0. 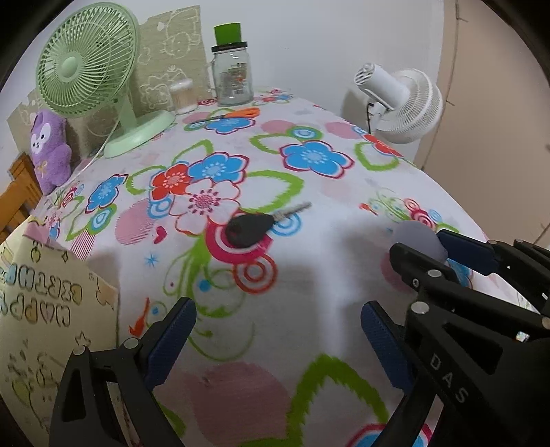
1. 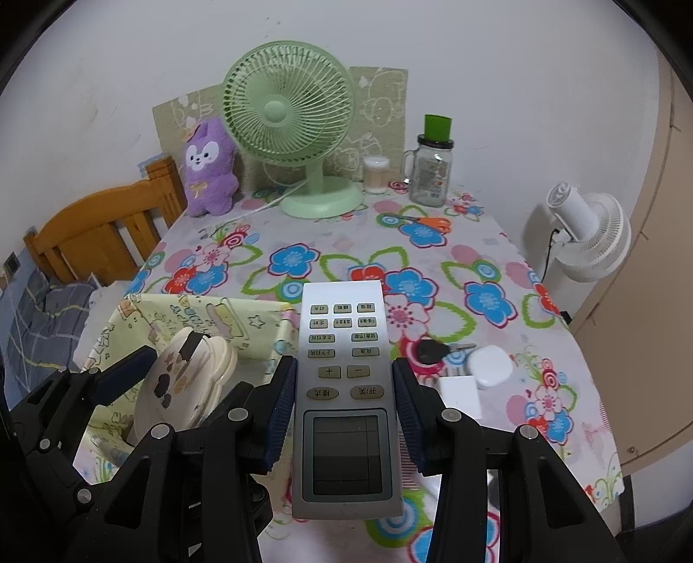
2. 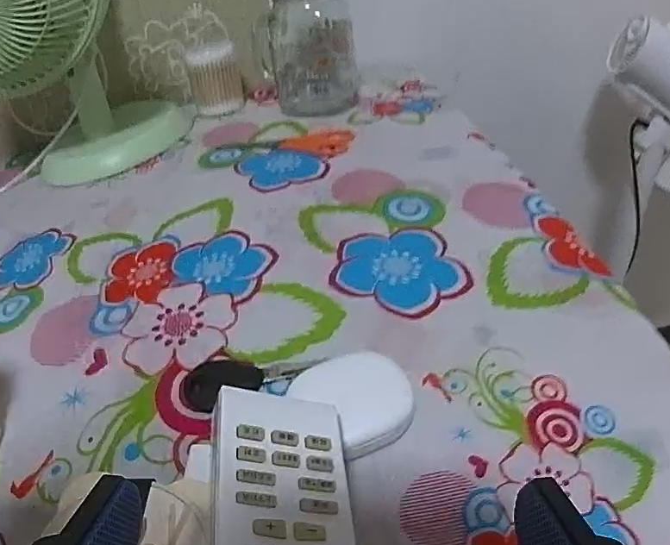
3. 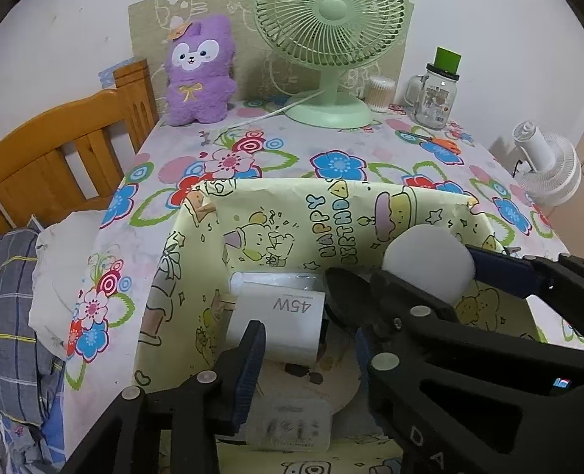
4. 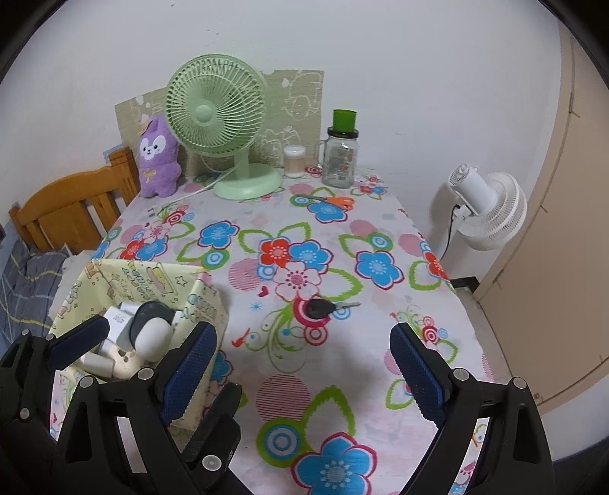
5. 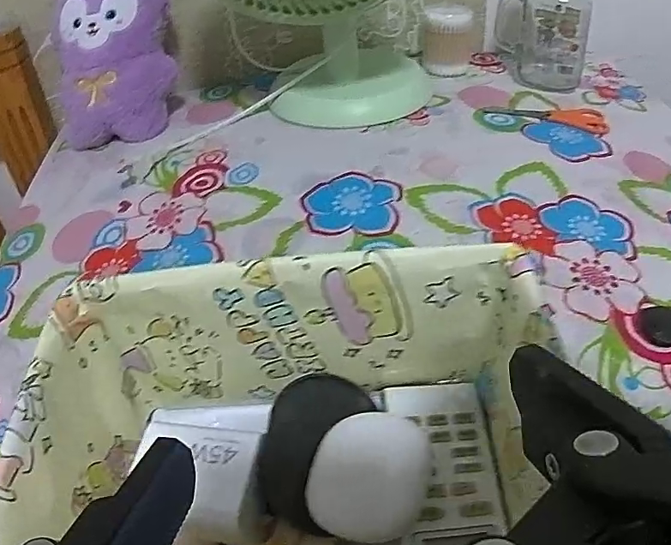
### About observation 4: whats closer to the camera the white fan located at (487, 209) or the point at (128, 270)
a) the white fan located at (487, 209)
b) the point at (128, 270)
b) the point at (128, 270)

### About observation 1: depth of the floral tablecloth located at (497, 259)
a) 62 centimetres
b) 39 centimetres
b) 39 centimetres

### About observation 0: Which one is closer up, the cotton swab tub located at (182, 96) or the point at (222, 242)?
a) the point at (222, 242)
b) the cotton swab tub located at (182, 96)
a) the point at (222, 242)

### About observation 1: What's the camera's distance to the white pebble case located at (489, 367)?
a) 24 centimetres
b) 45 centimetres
a) 24 centimetres

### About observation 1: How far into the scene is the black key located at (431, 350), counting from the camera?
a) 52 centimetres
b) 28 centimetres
b) 28 centimetres

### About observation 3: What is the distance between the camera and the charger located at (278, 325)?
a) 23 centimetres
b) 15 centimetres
b) 15 centimetres

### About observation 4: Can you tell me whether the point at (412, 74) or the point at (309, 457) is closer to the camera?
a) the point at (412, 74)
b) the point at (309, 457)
b) the point at (309, 457)

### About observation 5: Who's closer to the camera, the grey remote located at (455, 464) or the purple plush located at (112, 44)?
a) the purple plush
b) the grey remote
b) the grey remote

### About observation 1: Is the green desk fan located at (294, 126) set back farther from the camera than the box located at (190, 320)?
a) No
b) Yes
b) Yes

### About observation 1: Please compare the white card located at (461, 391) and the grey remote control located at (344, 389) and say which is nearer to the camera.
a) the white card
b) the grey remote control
b) the grey remote control

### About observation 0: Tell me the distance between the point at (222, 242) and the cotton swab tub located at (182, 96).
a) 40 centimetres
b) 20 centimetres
a) 40 centimetres

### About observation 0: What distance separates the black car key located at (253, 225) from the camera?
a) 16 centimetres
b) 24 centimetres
a) 16 centimetres

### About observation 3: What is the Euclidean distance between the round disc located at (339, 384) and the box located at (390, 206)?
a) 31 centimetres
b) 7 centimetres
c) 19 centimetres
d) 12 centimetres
d) 12 centimetres

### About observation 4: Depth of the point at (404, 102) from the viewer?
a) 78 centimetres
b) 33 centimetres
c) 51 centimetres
c) 51 centimetres

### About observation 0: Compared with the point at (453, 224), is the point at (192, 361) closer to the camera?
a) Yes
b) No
a) Yes

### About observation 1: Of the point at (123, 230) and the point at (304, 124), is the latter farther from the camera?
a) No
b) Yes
a) No

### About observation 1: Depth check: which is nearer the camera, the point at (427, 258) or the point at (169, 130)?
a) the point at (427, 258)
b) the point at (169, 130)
a) the point at (427, 258)

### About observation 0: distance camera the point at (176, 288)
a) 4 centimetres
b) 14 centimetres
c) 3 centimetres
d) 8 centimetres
b) 14 centimetres

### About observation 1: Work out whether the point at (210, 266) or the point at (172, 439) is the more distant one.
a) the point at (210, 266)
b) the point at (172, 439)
a) the point at (210, 266)

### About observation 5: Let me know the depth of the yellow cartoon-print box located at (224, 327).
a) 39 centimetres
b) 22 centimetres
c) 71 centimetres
b) 22 centimetres

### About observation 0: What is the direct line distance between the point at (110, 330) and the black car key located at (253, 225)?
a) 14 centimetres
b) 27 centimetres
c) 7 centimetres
a) 14 centimetres

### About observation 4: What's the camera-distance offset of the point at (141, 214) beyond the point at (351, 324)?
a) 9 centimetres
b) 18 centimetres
b) 18 centimetres

